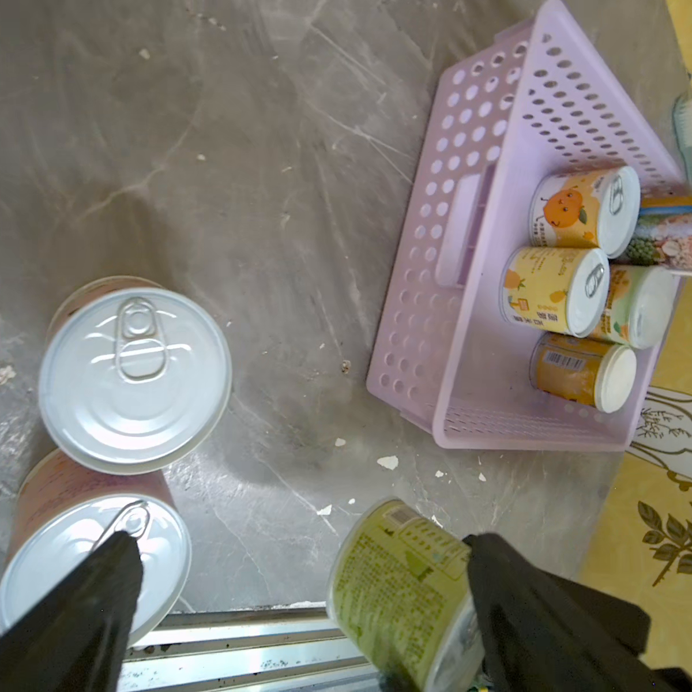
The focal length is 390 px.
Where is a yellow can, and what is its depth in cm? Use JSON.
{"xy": [398, 587], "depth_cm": 18.7}
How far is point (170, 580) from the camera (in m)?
0.185
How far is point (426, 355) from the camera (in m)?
0.254
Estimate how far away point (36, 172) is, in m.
0.178
